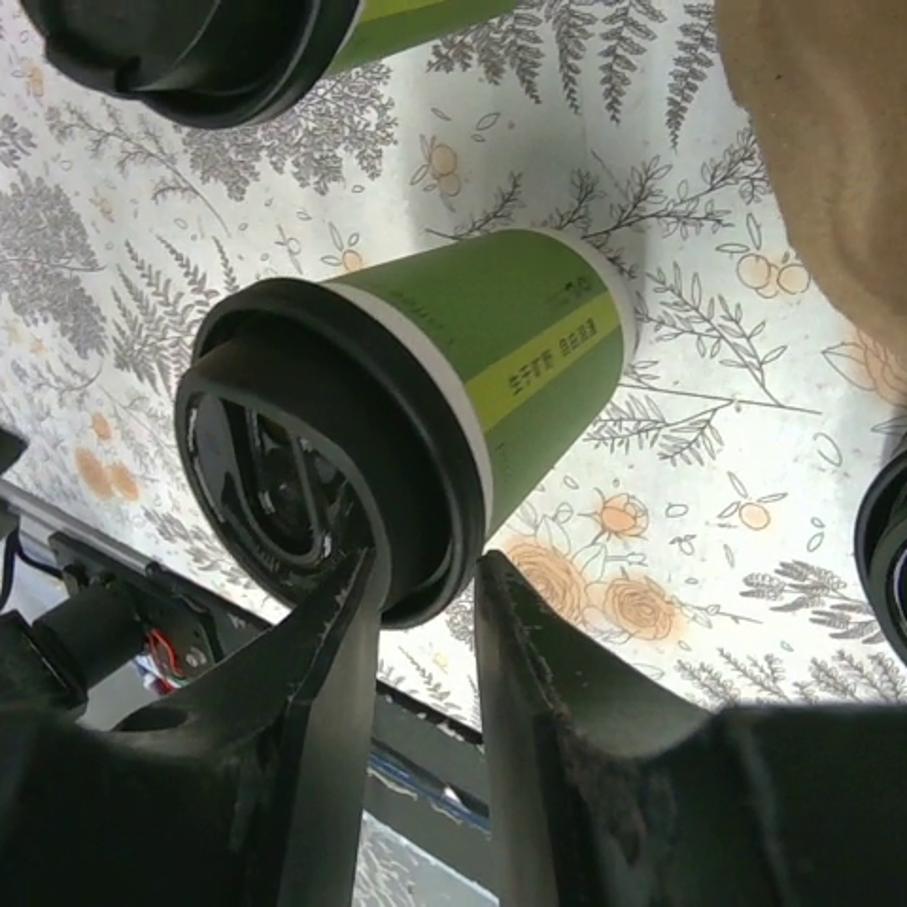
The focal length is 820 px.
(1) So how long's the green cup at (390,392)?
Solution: 11.5 centimetres
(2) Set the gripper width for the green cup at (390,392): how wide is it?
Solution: 7.6 centimetres
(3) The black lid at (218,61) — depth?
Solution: 14.2 centimetres
